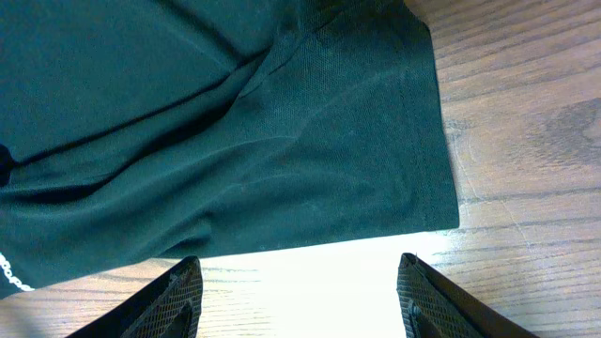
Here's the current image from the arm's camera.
If this image were spun half a turn, would the gripper appear right of the small white logo at <20, 283>?
no
To get farther from the small white logo at <20, 283>, which way should the gripper slide sideways in the camera's view, left or right?
right
